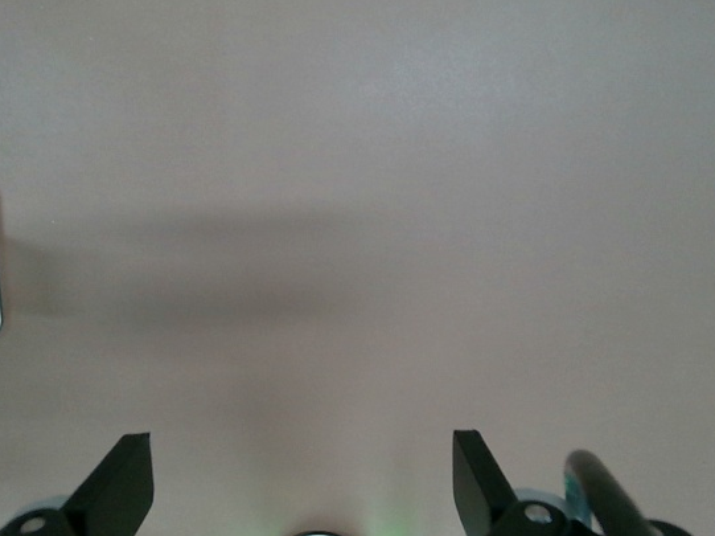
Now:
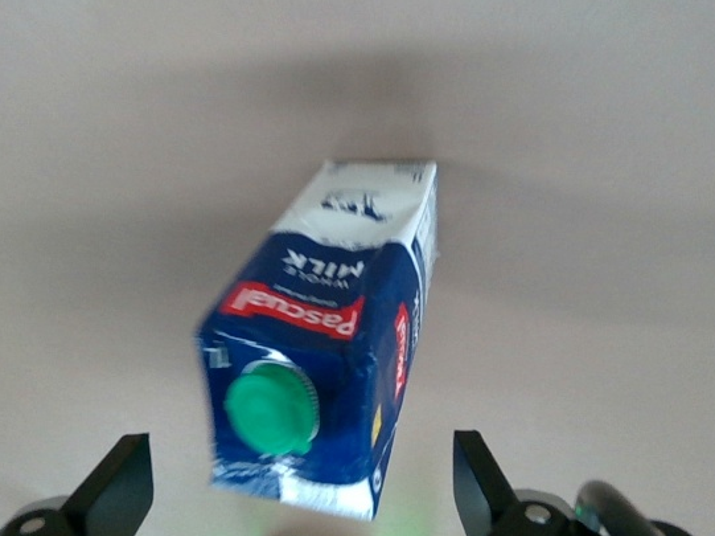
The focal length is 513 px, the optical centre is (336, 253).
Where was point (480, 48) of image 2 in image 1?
[440, 185]
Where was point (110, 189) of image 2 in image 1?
[219, 258]
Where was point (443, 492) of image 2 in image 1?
[422, 469]
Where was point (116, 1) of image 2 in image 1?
[248, 153]
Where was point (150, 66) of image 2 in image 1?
[261, 187]
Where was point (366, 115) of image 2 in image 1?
[382, 217]
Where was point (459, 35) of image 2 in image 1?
[430, 179]
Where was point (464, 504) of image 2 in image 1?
on the gripper
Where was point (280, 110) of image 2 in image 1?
[334, 213]
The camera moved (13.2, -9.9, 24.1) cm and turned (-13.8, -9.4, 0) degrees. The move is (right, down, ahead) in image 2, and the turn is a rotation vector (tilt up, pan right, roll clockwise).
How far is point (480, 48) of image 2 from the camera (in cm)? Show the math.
Match in image 1: (440, 185)
Lens distortion: small
Without the rotation = (440, 185) rotated by (13.8, 9.4, 0) degrees = (542, 45)
Parallax in x = 542 − 480 = 62 px
Pixels from centre = 542 − 336 = 206 px
Depth = (focal length × move right − pixels from centre × move ahead) / parallax = (513 × 13.2 − 206 × 24.1) / 62 = (6771.6 − 4964.6) / 62 = 1807 / 62 = 29.1 cm
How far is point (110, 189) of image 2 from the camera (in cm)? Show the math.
Match in image 1: (219, 258)
Lens distortion: small
Without the rotation = (219, 258) rotated by (13.8, 9.4, 0) degrees = (304, 133)
Parallax in x = 304 − 110 = 194 px
Pixels from centre = 304 − 336 = -32 px
Depth = (focal length × move right − pixels from centre × move ahead) / parallax = (513 × 13.2 − (-32) × 24.1) / 194 = (6771.6 − (-771.2)) / 194 = 7542.8 / 194 = 38.9 cm
